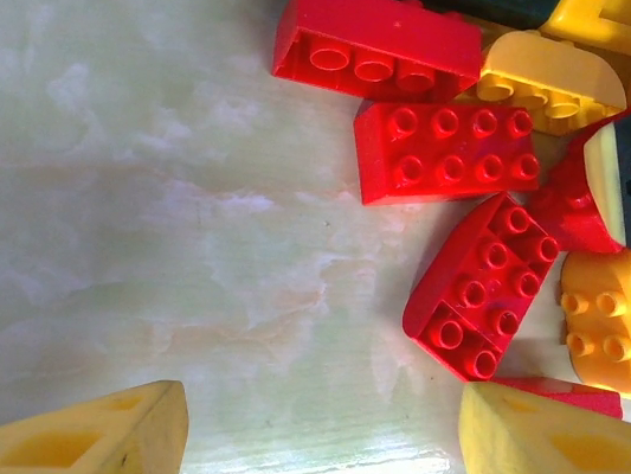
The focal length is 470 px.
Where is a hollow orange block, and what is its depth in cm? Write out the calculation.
Position in the image: (566, 85)
Edges: (534, 126), (569, 44)
Span in pixels = sqrt((569 - 534)^2 + (126 - 44)^2) = 89 px
True span: about 3.3 cm
Depth = focal length * true span / span in pixels = 470 * 3.3 / 89 = 17.4 cm
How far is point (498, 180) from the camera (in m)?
0.163
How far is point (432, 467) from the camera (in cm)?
16.4
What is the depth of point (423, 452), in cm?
16.4
